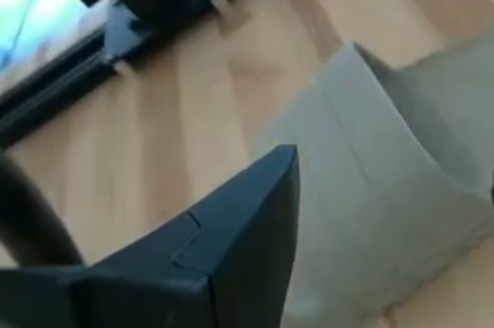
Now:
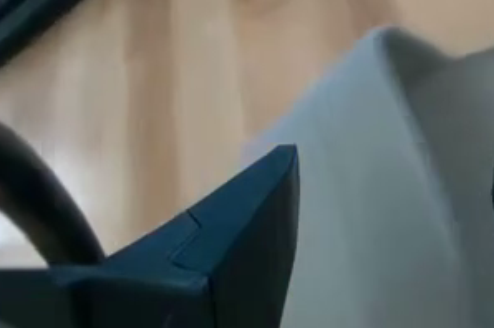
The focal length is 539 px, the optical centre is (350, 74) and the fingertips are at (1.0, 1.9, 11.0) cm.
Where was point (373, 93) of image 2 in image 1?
[362, 91]
